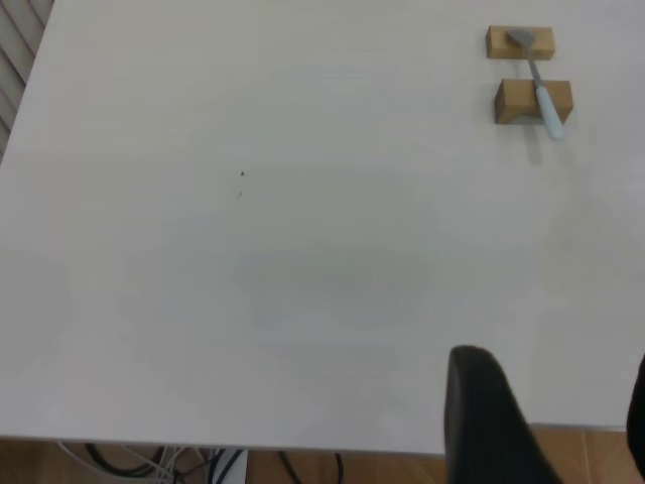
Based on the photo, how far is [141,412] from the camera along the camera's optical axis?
465 millimetres

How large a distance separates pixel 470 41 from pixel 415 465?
0.993 metres

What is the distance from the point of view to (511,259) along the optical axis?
20.41 inches

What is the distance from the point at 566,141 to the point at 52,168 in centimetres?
46.7

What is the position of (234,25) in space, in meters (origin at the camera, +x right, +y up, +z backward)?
(-0.097, 0.229, -0.636)

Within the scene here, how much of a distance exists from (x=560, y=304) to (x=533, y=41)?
26.6 cm

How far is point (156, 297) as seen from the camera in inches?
19.87

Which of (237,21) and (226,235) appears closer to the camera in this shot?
(226,235)

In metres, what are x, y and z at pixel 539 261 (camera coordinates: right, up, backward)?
(0.175, -0.010, -0.517)

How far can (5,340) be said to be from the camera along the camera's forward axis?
49.0 centimetres

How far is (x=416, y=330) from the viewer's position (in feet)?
1.612

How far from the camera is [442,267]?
1.691 ft

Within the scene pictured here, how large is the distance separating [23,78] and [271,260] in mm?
481

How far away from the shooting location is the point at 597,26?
0.632 meters

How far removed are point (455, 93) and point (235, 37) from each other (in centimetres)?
22.8

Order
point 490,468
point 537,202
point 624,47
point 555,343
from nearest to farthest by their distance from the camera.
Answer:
1. point 490,468
2. point 555,343
3. point 537,202
4. point 624,47

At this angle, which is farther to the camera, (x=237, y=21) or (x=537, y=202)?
(x=237, y=21)

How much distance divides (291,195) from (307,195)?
0.047 feet

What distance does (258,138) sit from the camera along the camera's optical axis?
574 mm

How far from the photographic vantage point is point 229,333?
0.491 m

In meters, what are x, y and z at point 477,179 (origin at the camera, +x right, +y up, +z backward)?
(0.132, 0.062, -0.553)

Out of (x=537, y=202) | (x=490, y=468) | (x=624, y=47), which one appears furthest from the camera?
(x=624, y=47)

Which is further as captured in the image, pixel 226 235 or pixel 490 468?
pixel 226 235
